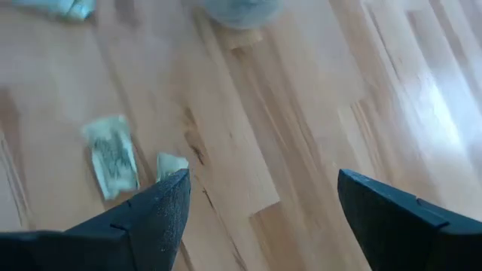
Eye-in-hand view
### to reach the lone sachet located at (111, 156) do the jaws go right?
no

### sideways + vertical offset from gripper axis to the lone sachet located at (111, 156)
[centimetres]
left 11.4, down 2.4

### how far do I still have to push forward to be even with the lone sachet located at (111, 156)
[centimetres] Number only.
7.4

